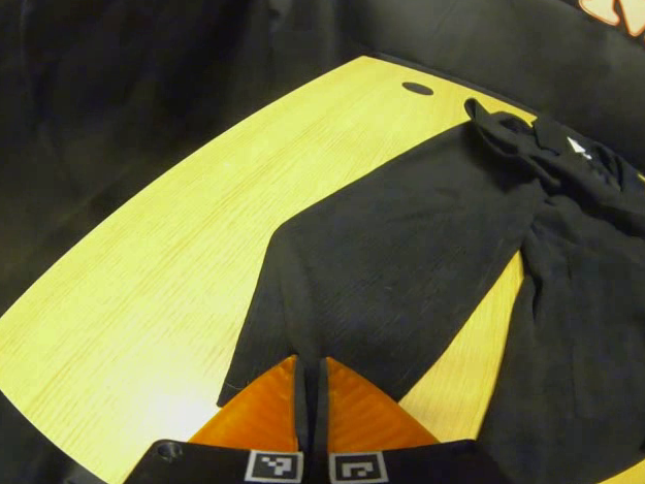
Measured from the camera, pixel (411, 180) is 10 inches away.
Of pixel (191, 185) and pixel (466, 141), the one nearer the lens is pixel (191, 185).
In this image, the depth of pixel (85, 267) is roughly 7 inches.
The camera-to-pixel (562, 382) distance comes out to 6 inches.
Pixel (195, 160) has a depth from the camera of 10 inches.
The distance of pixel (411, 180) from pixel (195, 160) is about 7 inches.
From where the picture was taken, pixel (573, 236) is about 9 inches away.
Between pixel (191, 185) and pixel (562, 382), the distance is 12 inches.
